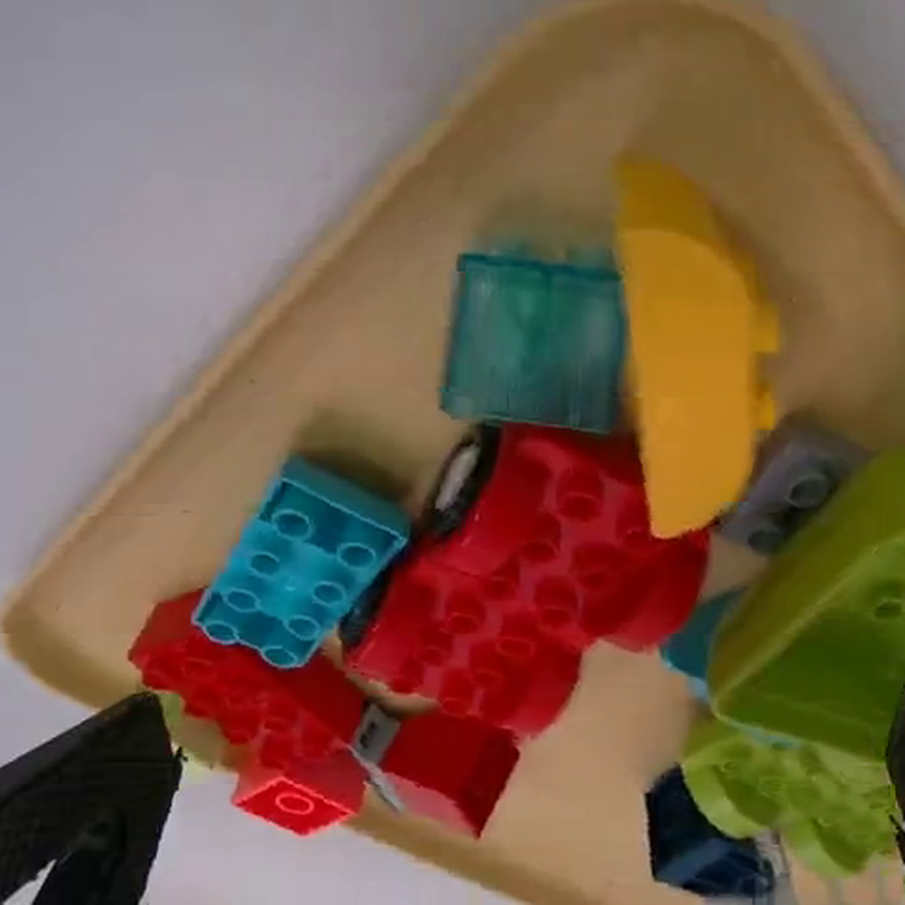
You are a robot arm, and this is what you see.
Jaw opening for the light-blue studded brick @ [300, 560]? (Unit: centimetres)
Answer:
3.2 centimetres
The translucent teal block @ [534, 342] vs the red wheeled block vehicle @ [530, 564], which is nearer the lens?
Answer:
the translucent teal block
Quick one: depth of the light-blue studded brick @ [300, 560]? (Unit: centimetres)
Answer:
17.9 centimetres
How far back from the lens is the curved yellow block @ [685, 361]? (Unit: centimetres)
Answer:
12.5 centimetres
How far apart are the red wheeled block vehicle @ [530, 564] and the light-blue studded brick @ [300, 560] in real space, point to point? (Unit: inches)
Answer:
2.2 inches
